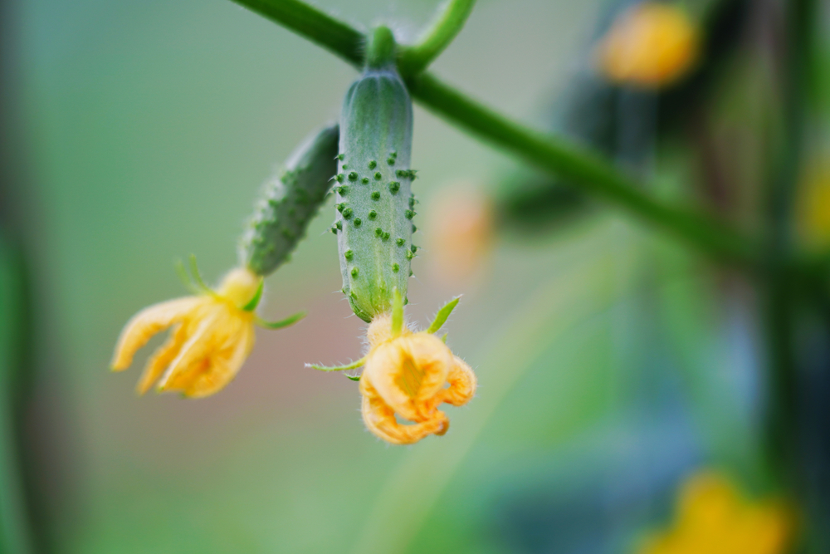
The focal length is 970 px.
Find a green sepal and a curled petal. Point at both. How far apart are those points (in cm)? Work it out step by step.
Green sepal: pixel (339, 367), depth ≈ 16.8 cm
Curled petal: pixel (149, 327), depth ≈ 19.7 cm
Difference in the image plane ≈ 4.1 cm
Depth difference = 19.7 - 16.8 = 2.9 cm
Straight-line distance = √(difference in the image plane² + depth difference²) = √(4.1² + 2.9²) = 5.0 cm
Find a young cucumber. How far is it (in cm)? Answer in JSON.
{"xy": [375, 184], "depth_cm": 17.5}
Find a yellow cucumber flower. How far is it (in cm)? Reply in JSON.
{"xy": [198, 335], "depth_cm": 19.0}
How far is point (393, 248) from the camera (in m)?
0.173
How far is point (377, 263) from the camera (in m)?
0.171
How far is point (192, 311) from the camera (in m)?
0.199
